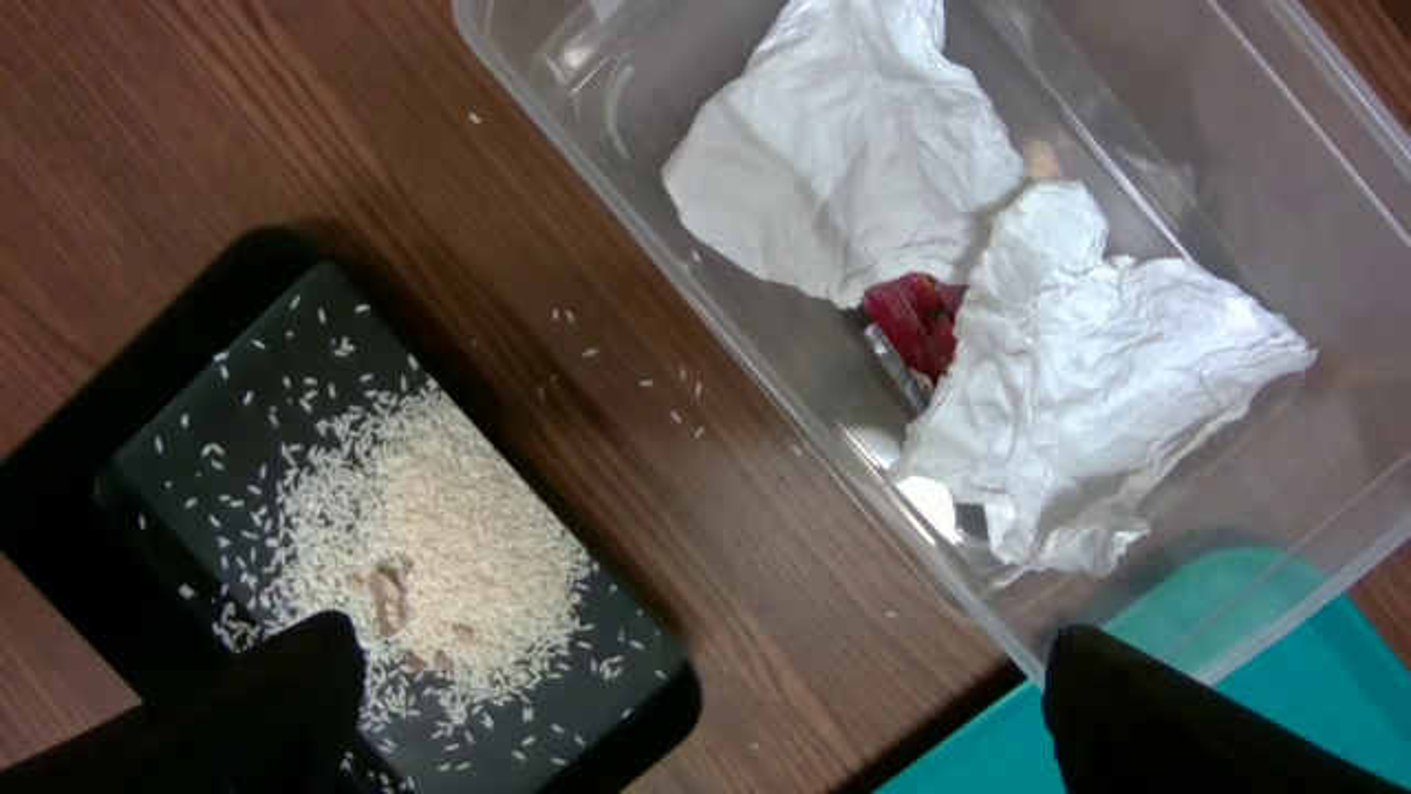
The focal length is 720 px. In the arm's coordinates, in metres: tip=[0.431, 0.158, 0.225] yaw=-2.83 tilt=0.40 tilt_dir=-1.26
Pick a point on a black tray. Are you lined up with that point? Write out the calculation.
Black tray: pixel (104, 539)
Spot straight below the gripper: (705, 443)
Error right in the picture ≈ -0.280 m
Error up in the picture ≈ -0.046 m
Picture right, in the arm's axes = (cos(yaw), sin(yaw)) = (cos(-2.83), sin(-2.83)) = (-0.952, -0.307)
Picture up, in the arm's axes = (-sin(yaw), cos(yaw)) = (0.307, -0.952)
Move = error right * picture right + error up * picture up = -0.280 * (-0.952, -0.307) + (-0.046) * (0.307, -0.952) = (0.252, 0.130) m
New position = tip + move = (0.431, 0.158) + (0.252, 0.130) = (0.683, 0.288) m
Distance to move = sqrt(0.252^2 + 0.130^2) = 0.284 m
Lined up (within 0.02 m)? 0.284 >= 0.02, so no
